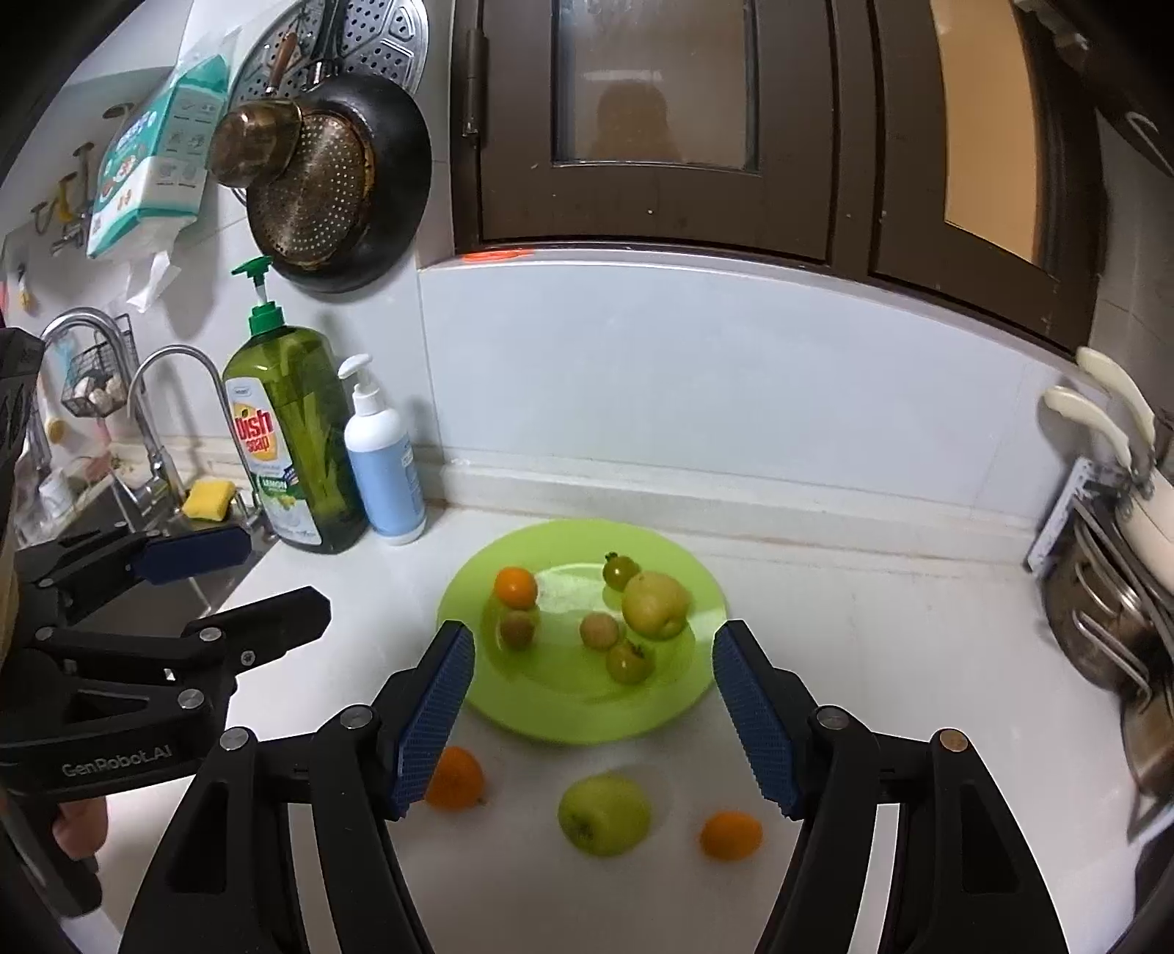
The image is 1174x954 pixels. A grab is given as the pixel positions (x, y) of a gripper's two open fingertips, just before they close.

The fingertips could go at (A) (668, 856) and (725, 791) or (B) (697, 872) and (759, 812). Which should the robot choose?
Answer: B

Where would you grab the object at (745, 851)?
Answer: [[698, 809], [755, 870]]

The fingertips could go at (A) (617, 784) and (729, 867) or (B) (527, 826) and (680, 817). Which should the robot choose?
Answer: B

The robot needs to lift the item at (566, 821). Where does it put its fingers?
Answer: [[541, 815], [666, 826]]

